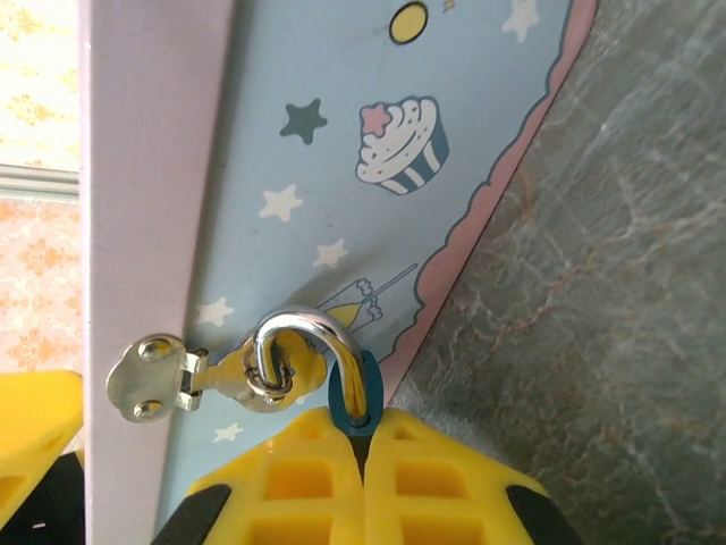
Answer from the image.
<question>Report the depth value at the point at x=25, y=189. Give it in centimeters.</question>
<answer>The point at x=25, y=189 sits 66.6 centimeters from the camera.</answer>
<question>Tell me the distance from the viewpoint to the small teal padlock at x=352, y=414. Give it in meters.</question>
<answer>From the viewpoint of this photo, the small teal padlock at x=352, y=414 is 0.089 meters away.</answer>
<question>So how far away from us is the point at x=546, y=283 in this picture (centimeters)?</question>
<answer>The range from the camera to the point at x=546, y=283 is 8.3 centimeters.</answer>
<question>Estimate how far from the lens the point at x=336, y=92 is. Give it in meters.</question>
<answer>Seen from the camera, the point at x=336, y=92 lies at a depth of 0.070 meters.</answer>
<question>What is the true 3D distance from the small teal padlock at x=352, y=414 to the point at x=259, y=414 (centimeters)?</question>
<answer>The point at x=259, y=414 lies at a distance from the small teal padlock at x=352, y=414 of about 3.1 centimeters.</answer>
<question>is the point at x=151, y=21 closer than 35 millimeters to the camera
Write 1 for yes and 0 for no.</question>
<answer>0</answer>
